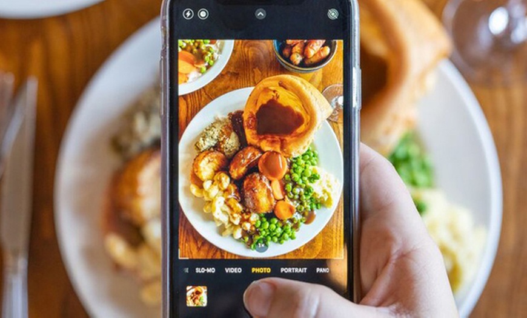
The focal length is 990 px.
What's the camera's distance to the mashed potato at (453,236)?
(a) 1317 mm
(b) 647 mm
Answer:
b
